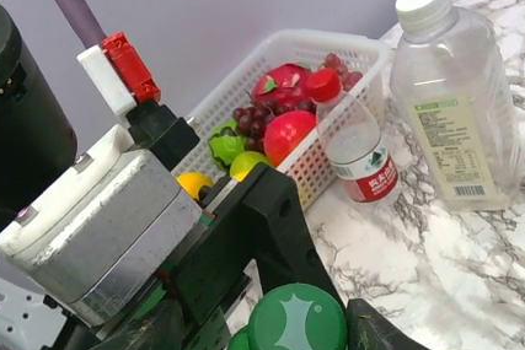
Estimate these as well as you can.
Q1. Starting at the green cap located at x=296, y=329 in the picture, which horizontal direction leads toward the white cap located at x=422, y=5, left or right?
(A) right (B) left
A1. (A) right

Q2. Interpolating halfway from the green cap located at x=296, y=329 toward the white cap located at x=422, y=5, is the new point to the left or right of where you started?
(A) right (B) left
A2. (A) right

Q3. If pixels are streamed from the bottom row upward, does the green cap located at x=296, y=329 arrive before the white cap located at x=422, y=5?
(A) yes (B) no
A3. (A) yes

